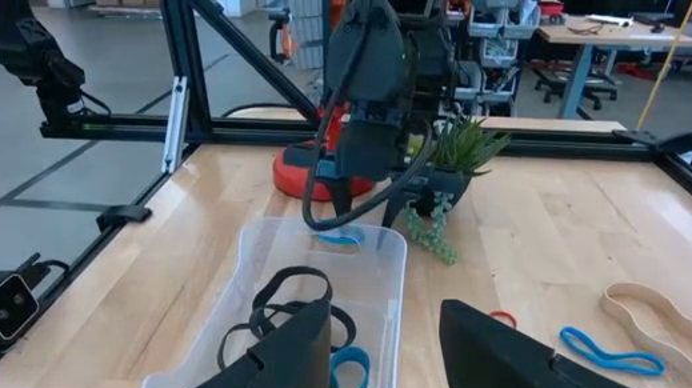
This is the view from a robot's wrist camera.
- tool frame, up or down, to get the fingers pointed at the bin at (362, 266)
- Down.
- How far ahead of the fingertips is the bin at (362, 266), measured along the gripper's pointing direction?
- 31.6 centimeters forward.
